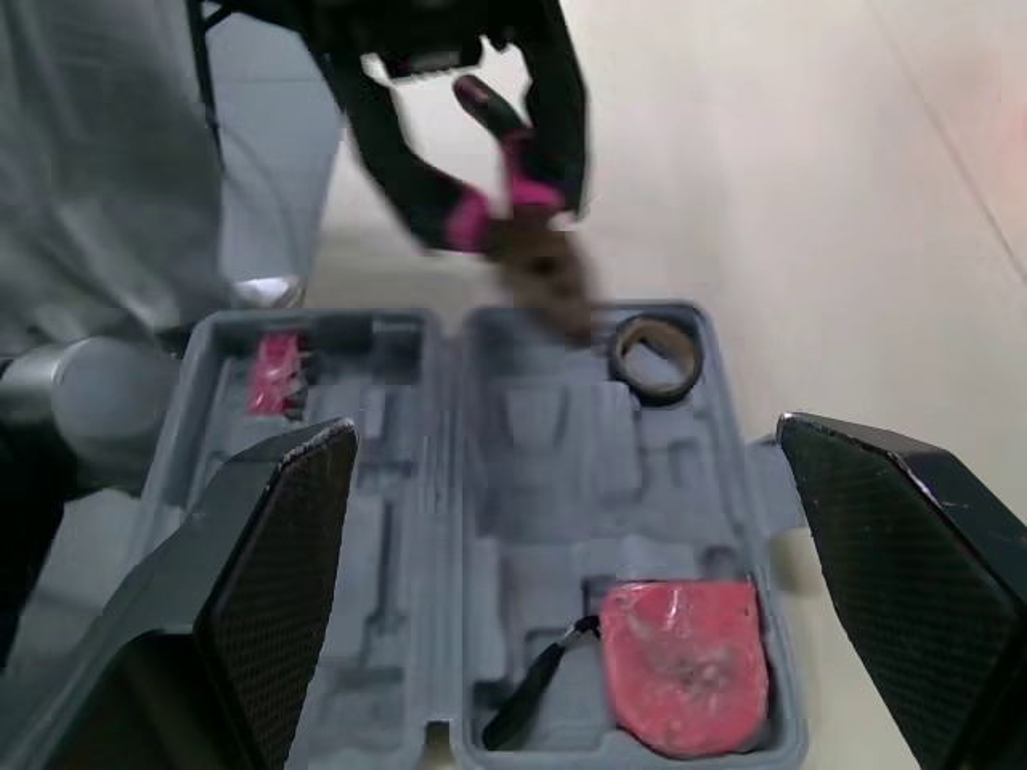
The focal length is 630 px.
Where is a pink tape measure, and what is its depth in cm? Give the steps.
Position in the image: (682, 664)
Endpoints: (625, 584), (625, 730)
Apparent span = 730 - 584 = 146 px
Real span ≈ 4.9 cm
Depth = focal length * real span / apparent span = 630 * 4.9 / 146 = 21.1 cm
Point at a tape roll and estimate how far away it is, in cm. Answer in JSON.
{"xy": [658, 358], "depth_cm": 29.9}
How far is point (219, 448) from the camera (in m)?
0.290
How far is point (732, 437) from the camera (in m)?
0.269
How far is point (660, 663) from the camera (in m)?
0.218
